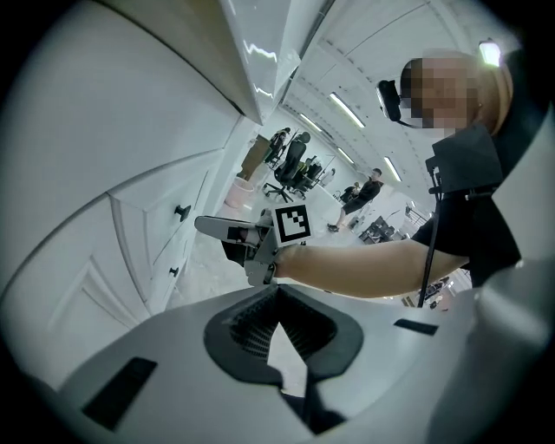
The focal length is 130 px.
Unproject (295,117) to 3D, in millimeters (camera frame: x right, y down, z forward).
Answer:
(764, -4497, 4819)

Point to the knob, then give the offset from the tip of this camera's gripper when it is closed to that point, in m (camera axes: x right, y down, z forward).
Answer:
(182, 211), offset (-0.182, -0.071, 0.100)

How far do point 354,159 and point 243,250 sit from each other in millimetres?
6850

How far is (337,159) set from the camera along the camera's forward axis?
547.1 centimetres

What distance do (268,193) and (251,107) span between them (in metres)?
2.165

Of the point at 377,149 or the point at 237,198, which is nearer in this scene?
the point at 237,198

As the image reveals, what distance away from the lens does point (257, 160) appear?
164.2 centimetres

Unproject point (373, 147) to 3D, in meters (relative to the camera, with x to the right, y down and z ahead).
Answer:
(3.519, -2.699, 3.846)

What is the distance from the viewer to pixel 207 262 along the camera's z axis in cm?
73.8

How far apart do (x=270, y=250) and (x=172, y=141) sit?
18.2 centimetres

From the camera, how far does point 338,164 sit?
18.086 feet

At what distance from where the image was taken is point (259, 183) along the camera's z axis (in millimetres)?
2592

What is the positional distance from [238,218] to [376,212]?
611.9 cm

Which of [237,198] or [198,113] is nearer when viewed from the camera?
[198,113]

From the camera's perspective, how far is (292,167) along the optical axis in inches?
78.56

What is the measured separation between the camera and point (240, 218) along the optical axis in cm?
130.3

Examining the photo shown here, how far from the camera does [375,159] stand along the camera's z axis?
4526mm

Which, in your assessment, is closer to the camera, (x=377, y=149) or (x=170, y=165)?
(x=170, y=165)
